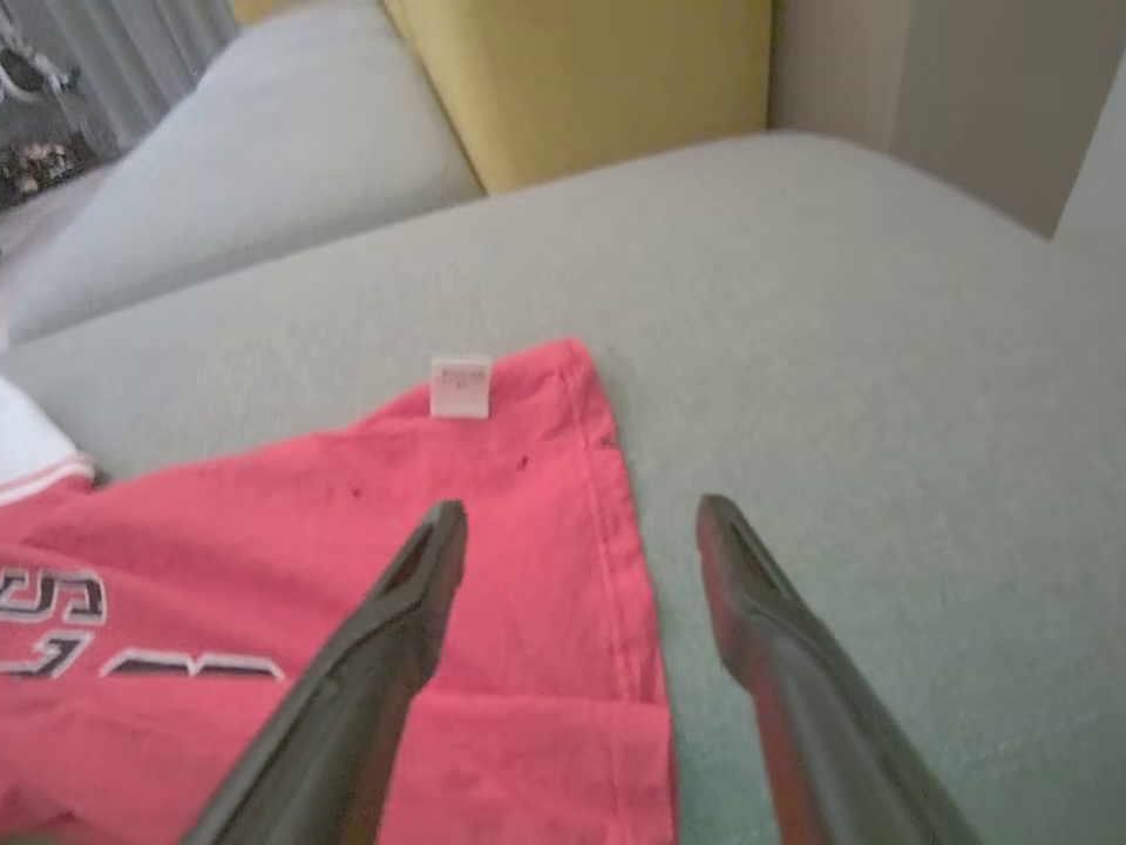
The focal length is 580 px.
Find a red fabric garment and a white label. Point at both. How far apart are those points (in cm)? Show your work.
Red fabric garment: at (194, 570), depth ≈ 22.1 cm
White label: at (460, 371), depth ≈ 24.9 cm
Offset in the image plane ≈ 12.7 cm
Depth offset = 24.9 - 22.1 = 2.8 cm
Straight-line distance = √(offset in the image plane² + depth offset²) = √(12.7² + 2.8²) = 13.0 cm
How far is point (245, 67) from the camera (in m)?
1.267
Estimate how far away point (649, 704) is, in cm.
18.7
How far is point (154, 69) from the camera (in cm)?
284.5
